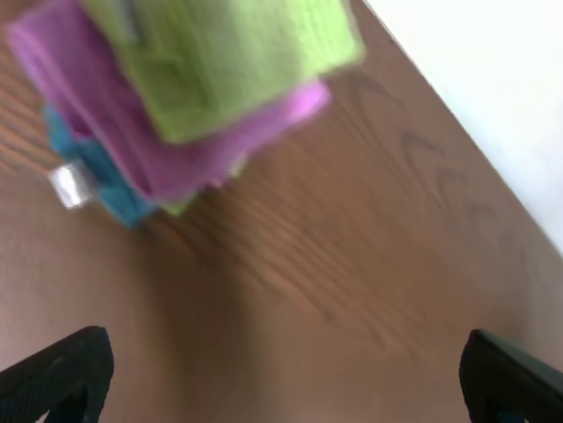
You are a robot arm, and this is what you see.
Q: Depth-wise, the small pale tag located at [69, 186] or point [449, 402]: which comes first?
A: It looks like the small pale tag located at [69, 186] is nearer.
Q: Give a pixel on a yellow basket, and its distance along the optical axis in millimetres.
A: I don't see any yellow basket in this image.
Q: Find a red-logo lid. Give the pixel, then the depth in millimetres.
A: I'd need a view that shows the red-logo lid, and this one doesn't.
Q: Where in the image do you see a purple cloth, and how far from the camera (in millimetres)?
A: [81, 95], 186 millimeters
